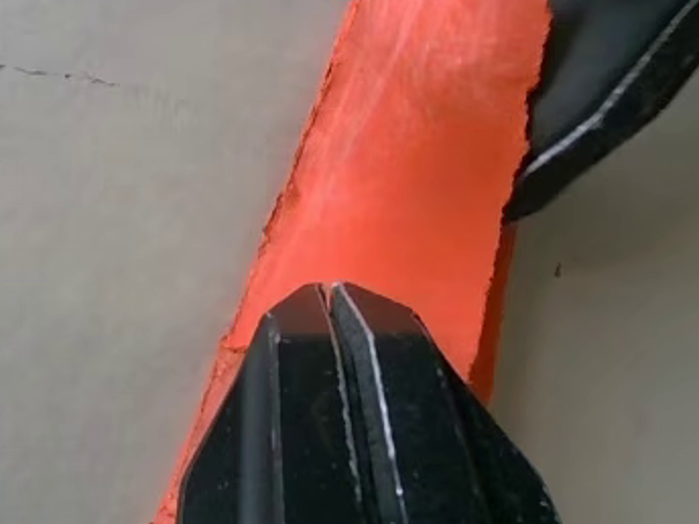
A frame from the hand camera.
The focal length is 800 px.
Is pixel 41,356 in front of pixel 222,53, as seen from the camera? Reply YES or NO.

YES.

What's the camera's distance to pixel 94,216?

Roughly 11.8 cm.

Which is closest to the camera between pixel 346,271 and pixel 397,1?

Pixel 346,271.

